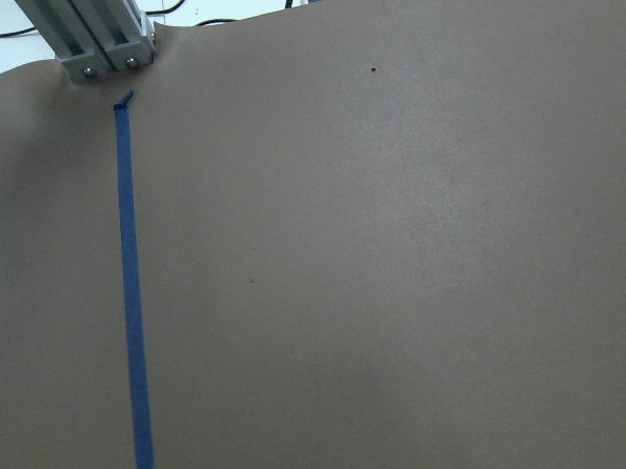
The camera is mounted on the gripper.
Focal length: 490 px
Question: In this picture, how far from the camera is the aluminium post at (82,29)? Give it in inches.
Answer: 13.3in

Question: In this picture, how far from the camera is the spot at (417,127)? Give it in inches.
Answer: 13.0in

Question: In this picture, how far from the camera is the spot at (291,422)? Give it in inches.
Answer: 10.4in

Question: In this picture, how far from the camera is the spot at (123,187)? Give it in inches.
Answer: 13.2in

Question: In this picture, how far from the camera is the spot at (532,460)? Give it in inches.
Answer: 9.6in

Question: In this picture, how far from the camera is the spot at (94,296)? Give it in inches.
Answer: 12.0in

